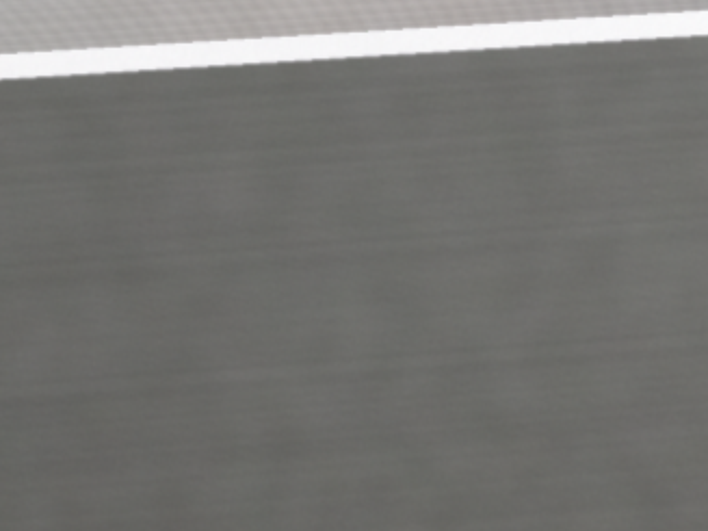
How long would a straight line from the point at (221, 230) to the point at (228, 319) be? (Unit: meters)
0.012

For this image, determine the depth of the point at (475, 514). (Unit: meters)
0.242

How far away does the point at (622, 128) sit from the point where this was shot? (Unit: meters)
0.224

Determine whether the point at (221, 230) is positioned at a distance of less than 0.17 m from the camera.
No.

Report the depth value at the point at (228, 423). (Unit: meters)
0.238

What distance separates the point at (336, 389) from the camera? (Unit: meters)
0.236

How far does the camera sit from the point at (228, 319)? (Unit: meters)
0.233

